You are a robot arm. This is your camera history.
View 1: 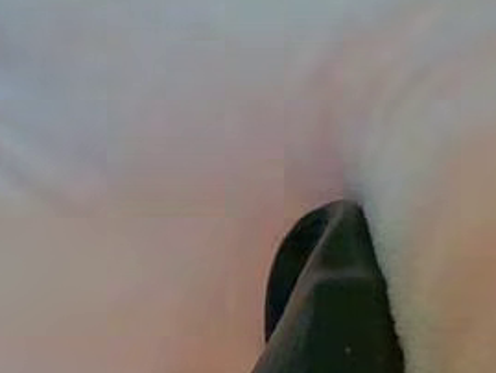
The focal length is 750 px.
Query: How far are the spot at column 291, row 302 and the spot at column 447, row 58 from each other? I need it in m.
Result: 0.039
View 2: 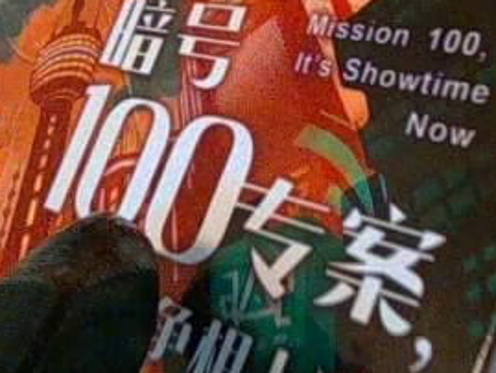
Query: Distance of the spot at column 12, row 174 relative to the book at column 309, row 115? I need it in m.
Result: 0.065
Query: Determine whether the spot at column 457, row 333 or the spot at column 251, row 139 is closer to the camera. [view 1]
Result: spot at column 457, row 333
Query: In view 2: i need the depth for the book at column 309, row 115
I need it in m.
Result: 0.109
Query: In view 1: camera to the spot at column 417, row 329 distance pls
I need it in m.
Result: 0.059
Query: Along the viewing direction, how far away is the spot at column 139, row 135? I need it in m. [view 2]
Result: 0.130
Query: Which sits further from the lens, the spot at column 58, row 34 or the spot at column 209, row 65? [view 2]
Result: spot at column 58, row 34
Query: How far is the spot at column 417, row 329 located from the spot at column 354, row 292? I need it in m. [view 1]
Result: 0.008
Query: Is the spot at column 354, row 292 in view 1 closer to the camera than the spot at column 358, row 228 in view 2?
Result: Yes
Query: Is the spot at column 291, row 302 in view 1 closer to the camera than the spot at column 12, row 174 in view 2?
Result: Yes
